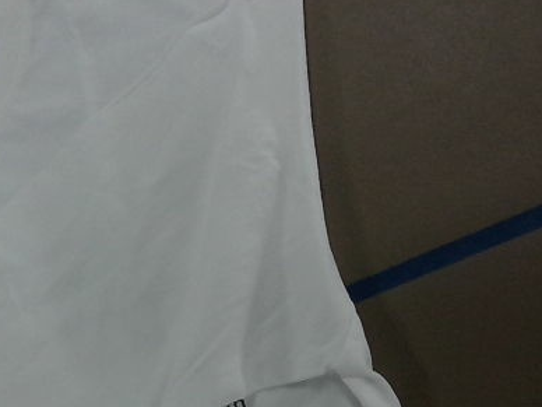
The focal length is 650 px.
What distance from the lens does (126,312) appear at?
0.350 m

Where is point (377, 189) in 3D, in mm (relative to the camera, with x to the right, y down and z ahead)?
(55, -7, 330)

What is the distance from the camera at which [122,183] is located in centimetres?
37.5

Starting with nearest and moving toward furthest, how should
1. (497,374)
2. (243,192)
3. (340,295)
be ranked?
(497,374) → (340,295) → (243,192)

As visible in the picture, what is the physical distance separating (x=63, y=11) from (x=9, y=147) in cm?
9.5

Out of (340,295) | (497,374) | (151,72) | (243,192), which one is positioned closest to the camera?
(497,374)

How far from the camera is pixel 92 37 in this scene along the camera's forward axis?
0.412 meters

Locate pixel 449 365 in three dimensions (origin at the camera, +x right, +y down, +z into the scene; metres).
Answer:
(0.083, 0.075, 0.296)

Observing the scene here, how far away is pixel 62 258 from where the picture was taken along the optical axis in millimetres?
373

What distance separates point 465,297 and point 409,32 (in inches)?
5.65

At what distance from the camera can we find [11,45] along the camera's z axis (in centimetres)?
43.0

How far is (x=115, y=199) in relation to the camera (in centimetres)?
37.3

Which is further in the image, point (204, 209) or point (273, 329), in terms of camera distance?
point (204, 209)

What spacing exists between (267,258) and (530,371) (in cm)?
13.5

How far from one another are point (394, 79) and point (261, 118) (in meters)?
0.074

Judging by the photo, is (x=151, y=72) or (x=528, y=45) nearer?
(x=528, y=45)

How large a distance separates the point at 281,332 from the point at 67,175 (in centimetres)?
16.6

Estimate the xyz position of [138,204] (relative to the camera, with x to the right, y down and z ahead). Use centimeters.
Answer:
(-7.5, 0.1, 36.7)

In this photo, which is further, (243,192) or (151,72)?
(151,72)

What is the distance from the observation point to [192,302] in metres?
0.338

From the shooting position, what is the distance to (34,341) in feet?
1.191

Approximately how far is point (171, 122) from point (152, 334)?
0.399 feet

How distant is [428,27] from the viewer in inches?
13.62
